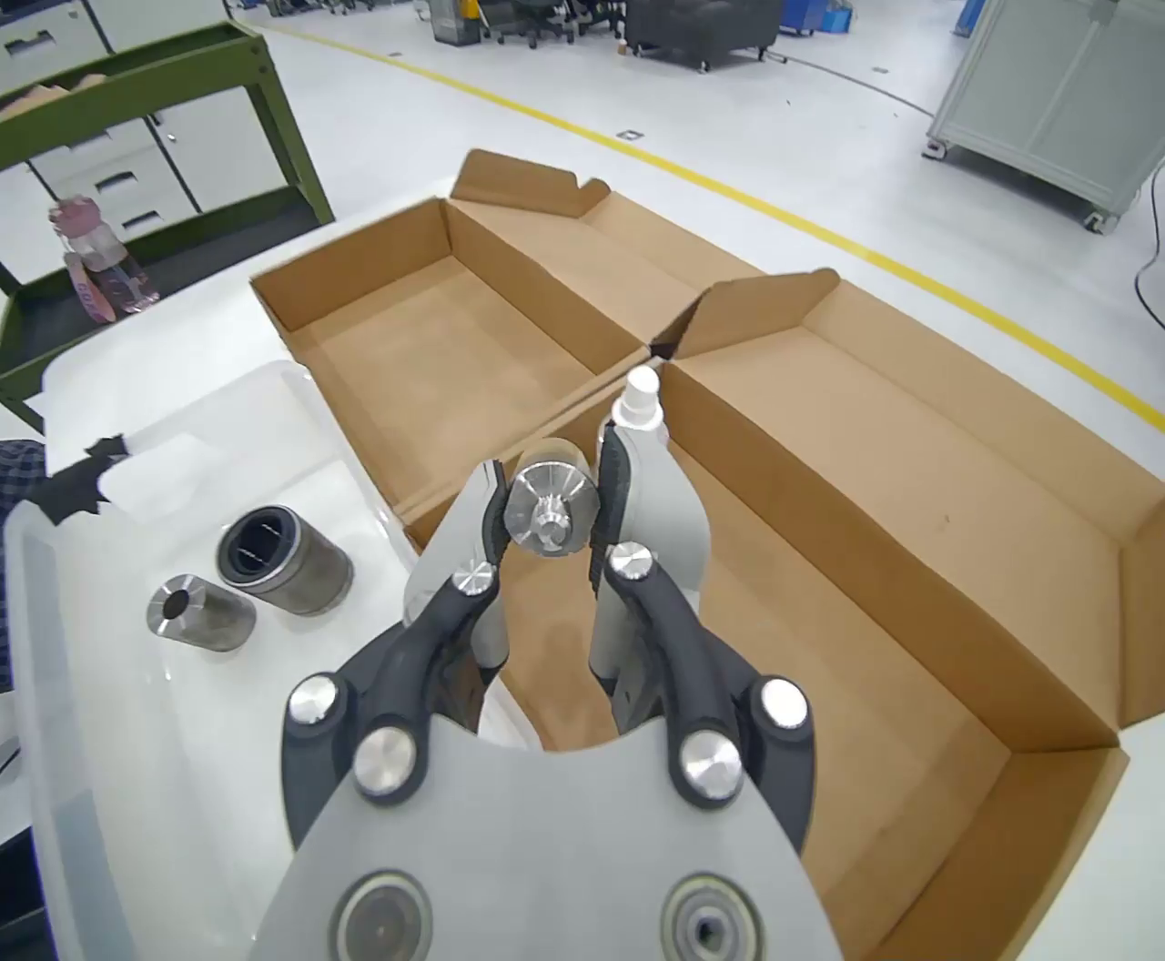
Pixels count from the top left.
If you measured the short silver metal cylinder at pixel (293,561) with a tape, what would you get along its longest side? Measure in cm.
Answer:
8.1 cm
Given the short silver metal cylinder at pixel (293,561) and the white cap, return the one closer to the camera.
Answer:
The white cap
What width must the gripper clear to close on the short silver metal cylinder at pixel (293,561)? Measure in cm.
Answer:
5.1 cm
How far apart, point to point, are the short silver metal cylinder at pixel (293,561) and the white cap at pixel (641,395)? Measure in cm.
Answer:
21.6 cm
